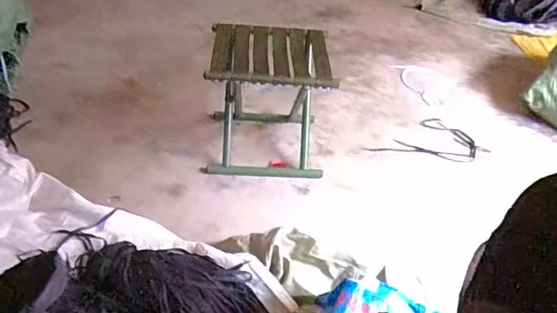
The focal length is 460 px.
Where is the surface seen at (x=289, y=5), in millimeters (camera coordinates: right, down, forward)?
(55, -729, 2234)

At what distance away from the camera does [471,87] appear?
1.634 m

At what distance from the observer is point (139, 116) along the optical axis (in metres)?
1.521

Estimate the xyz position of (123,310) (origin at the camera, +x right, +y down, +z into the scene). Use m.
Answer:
(-0.278, 0.278, 0.833)

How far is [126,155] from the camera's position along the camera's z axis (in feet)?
4.885

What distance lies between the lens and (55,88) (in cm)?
145.7

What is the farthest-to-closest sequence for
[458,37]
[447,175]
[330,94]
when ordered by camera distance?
[458,37]
[330,94]
[447,175]

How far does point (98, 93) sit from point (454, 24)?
1.575m

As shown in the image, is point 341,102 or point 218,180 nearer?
point 218,180

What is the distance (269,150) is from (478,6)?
1541mm

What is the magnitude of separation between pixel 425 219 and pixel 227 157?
0.530m

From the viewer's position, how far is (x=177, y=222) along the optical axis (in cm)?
109.6

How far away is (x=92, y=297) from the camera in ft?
2.890

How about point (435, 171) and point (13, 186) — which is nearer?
point (13, 186)

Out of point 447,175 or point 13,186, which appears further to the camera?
point 447,175

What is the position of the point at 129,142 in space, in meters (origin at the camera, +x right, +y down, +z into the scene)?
(-0.483, -0.047, 1.497)

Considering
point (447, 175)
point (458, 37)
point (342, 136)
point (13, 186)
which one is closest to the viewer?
point (13, 186)

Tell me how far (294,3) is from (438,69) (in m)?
0.829

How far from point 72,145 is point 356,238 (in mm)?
921

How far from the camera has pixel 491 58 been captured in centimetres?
171.3

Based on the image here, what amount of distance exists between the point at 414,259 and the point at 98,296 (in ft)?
2.086

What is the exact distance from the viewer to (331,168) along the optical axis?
128.5 centimetres

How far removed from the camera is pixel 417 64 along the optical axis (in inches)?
71.87
